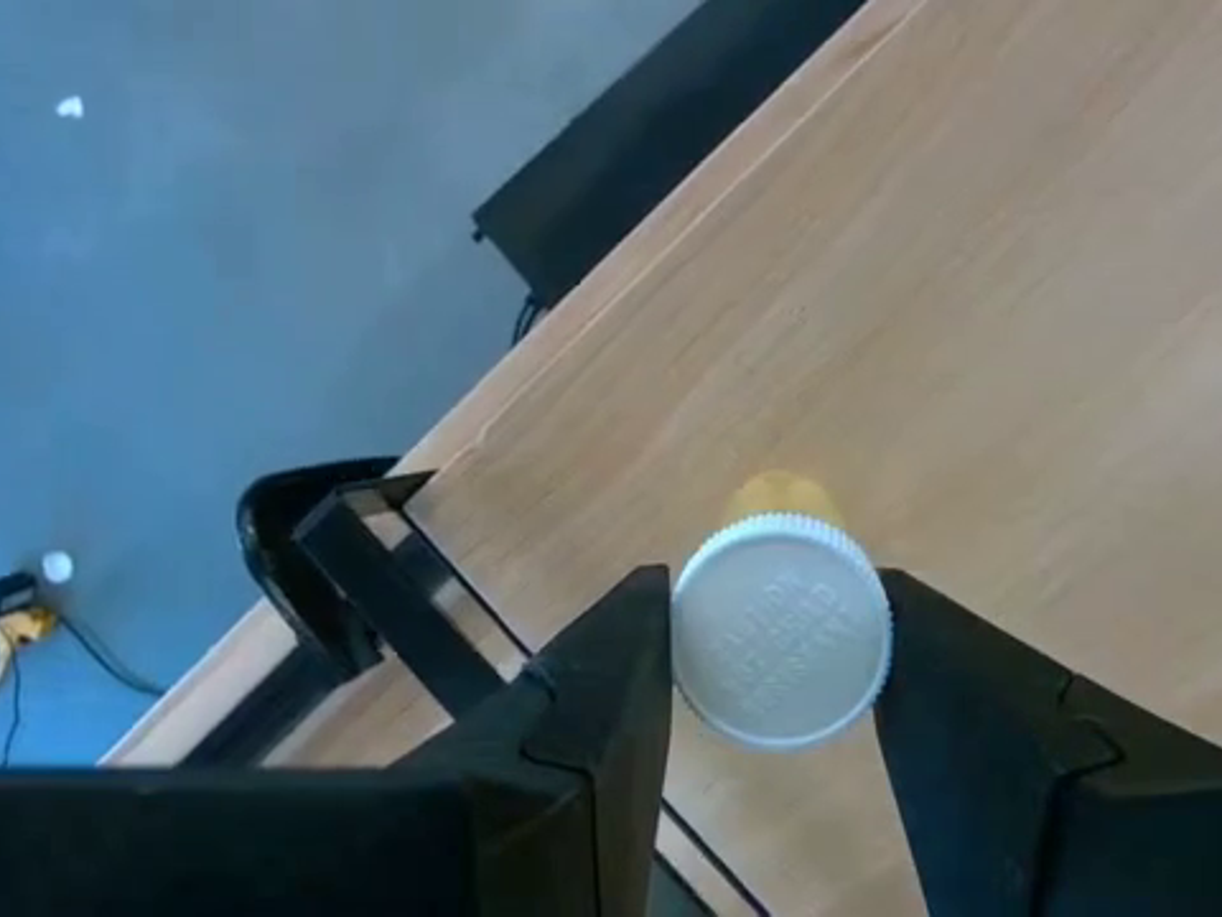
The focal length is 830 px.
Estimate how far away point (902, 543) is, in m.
0.156
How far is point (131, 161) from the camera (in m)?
1.222
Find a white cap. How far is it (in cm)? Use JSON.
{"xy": [780, 587], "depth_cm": 9.6}
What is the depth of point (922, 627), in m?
0.087
